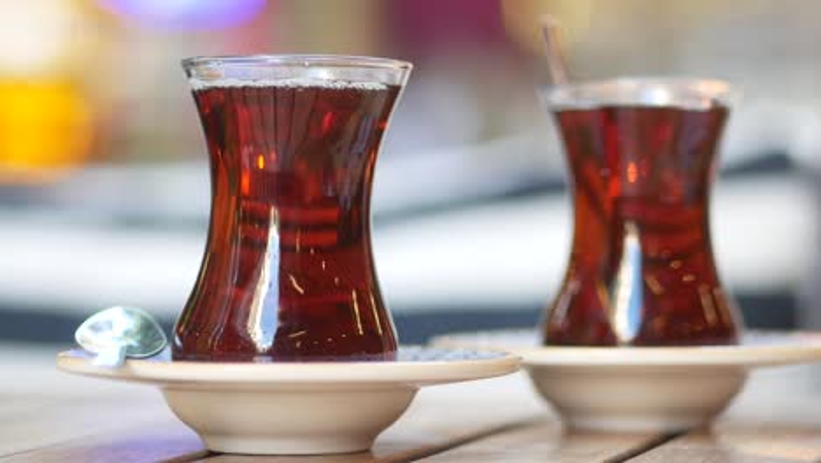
Prompt: The turkish tea glass seen at [292, 207] — how long is it? Reply in plain English.
Response: Estimated 77 mm.

Prompt: How long is the white ceramic saucer seen at [295, 397] at its longest point? Reply in plain English.
Response: 113 mm.

Prompt: Length of the glass rim seen at [297, 62] (longest side)? Reply in plain English.
Response: Somewhere around 59 mm.

Prompt: What's the end-to-end length of the saucer rim seen at [295, 372]? Reply in plain English.
Response: It comes to about 111 mm.

Prompt: Report the point-to-point distance between the saucer rim seen at [295, 372] and the glass rim seen at [297, 62]. Reply in plain English.
Response: approx 86 mm

